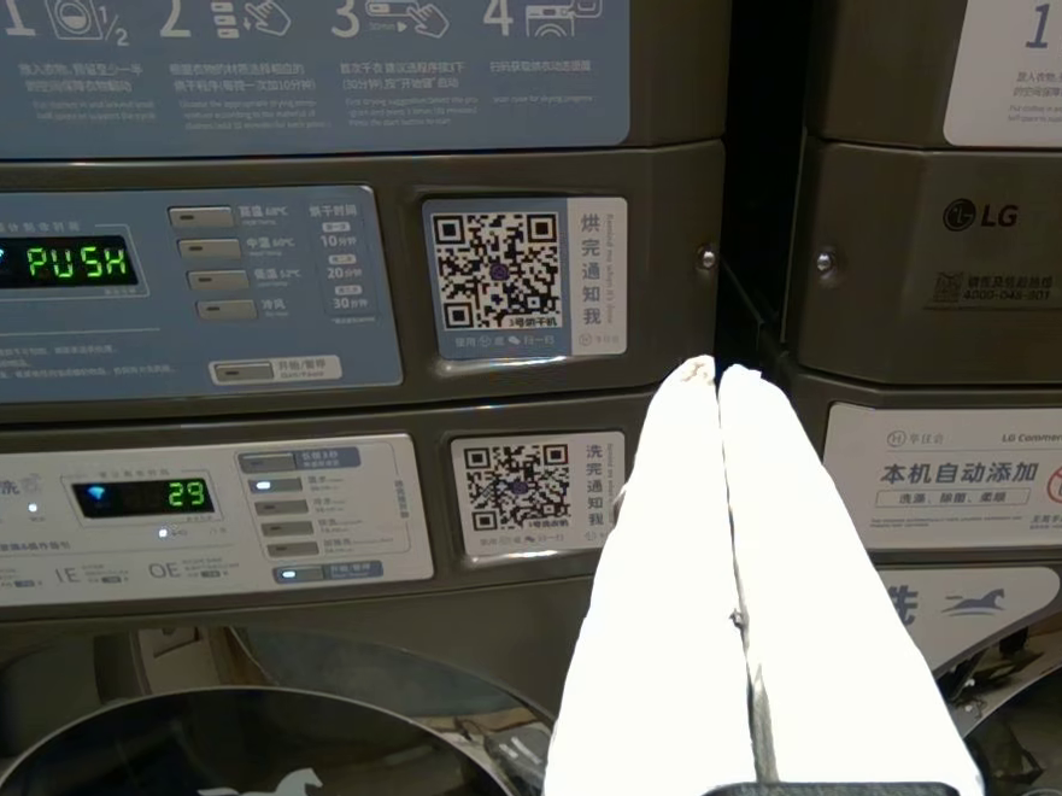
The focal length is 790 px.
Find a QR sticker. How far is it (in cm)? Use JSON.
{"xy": [496, 249], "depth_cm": 39.9}
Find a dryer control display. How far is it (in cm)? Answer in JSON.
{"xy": [46, 528], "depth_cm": 45.6}
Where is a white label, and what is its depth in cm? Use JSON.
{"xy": [957, 478], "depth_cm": 49.3}
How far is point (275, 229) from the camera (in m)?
0.374
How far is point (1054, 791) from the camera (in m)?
0.690
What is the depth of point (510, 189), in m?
0.383
